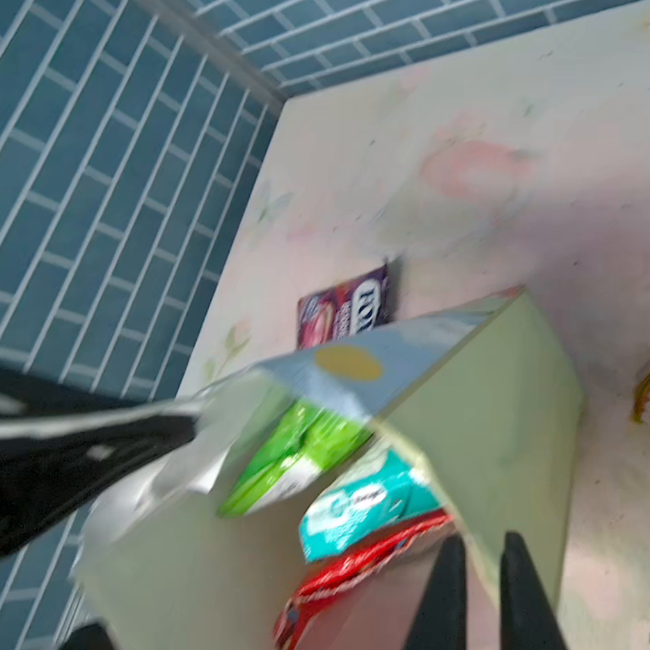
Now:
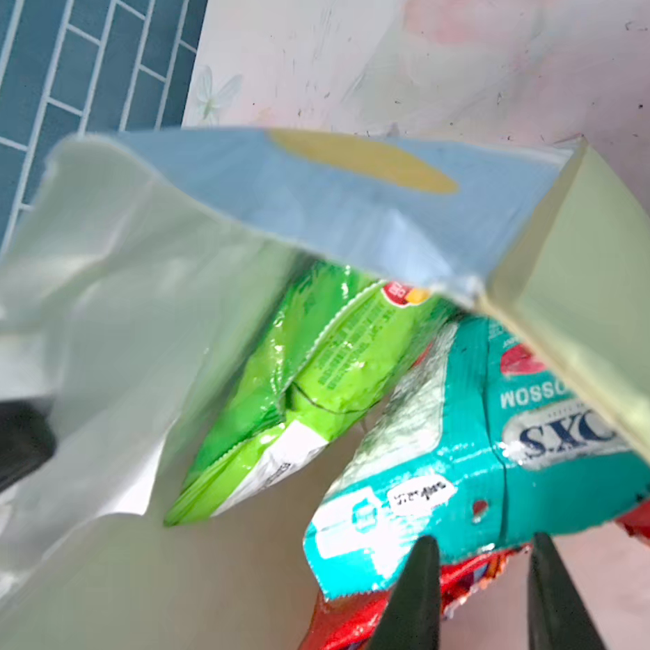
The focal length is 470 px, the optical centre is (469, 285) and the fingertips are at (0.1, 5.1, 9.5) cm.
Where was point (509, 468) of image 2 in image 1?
[413, 484]
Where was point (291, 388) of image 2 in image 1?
[305, 434]
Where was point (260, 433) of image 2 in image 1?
[283, 460]
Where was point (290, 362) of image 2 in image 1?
[306, 418]
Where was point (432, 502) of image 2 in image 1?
[373, 502]
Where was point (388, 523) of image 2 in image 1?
[348, 513]
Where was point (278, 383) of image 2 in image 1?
[298, 430]
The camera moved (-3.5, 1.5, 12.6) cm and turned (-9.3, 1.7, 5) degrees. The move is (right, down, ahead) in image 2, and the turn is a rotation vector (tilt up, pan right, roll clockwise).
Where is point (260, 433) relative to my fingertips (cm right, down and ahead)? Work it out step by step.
Same point in image 1: (283, 460)
Lens distortion: small, but non-square pixels can throw off triangulation
Depth by eye ≈ 15.3 cm
Right of the camera ≈ -6.8 cm
Down from the camera ≈ 4.5 cm
From the fingertips = (right, down, depth) - fingertips = (-6.8, 4.5, 15.3) - (0.1, 5.1, 9.5) = (-6.9, -0.6, 5.8) cm
Would the fingertips close on that exact spot? no
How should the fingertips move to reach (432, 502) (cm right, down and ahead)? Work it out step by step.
Same point in image 1: (373, 502)
Lens distortion: small, but non-square pixels can throw off triangulation
Depth by eye ≈ 12.6 cm
Right of the camera ≈ -1.0 cm
Down from the camera ≈ 5.4 cm
From the fingertips = (right, down, depth) - fingertips = (-1.0, 5.4, 12.6) - (0.1, 5.1, 9.5) = (-1.1, 0.3, 3.1) cm
Would the fingertips close on that exact spot? no
